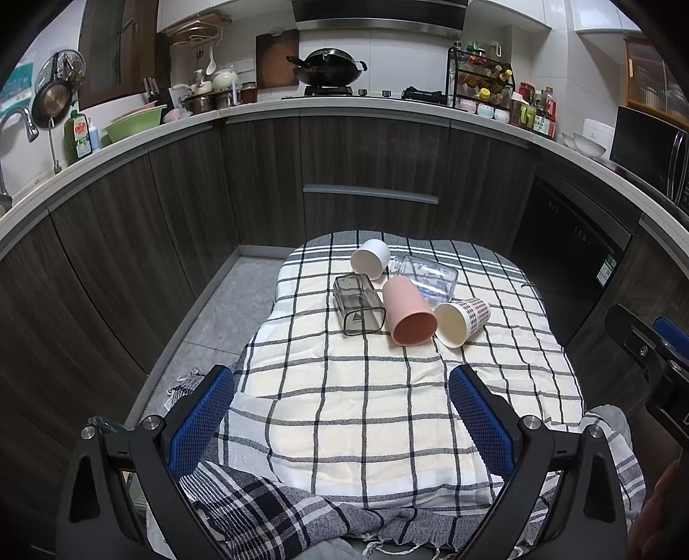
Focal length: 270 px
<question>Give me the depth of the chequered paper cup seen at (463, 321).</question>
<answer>approximately 364 mm</answer>
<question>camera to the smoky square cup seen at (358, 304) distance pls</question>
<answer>approximately 455 mm</answer>
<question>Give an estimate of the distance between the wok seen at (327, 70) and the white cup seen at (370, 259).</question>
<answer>approximately 989 mm</answer>
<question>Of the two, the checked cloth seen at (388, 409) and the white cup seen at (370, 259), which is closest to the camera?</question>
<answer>the checked cloth</answer>
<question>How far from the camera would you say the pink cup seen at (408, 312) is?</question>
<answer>approximately 370 mm</answer>
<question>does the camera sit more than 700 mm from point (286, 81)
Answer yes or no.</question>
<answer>yes</answer>
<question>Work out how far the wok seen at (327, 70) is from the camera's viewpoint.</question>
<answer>approximately 860 mm</answer>
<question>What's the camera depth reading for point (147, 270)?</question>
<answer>approximately 707 mm</answer>
